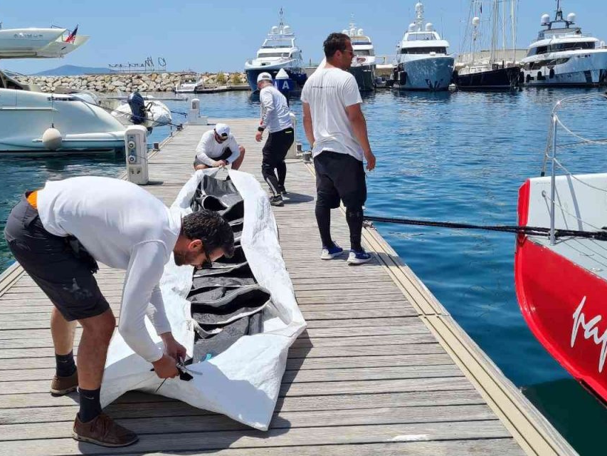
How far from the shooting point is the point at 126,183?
277cm

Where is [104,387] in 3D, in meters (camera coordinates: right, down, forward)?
(-0.98, 0.78, 3.19)

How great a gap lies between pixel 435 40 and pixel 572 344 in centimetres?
5247

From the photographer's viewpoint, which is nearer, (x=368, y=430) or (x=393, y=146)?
(x=368, y=430)

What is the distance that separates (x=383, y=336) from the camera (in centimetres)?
433

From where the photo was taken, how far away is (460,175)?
15.3 meters

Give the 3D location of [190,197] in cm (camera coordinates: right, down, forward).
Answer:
(-120, -33, 699)

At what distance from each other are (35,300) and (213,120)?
18.6 meters

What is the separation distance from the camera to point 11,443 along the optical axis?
297 cm

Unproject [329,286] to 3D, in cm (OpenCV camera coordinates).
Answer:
(20, 47, 538)

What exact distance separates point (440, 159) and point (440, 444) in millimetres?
15595

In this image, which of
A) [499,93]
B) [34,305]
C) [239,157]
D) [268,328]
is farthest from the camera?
[499,93]

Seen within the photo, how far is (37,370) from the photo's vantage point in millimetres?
3745

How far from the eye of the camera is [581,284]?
4403mm

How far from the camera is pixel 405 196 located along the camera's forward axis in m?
13.0

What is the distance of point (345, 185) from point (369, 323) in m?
1.38

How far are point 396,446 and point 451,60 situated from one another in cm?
5063

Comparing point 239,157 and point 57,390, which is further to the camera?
point 239,157

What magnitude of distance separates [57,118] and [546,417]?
15184 mm

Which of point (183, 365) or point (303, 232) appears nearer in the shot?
point (183, 365)

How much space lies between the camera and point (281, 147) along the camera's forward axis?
8635 millimetres

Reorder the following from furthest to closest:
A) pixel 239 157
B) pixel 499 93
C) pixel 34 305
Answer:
pixel 499 93
pixel 239 157
pixel 34 305

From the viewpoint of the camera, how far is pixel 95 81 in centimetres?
6605
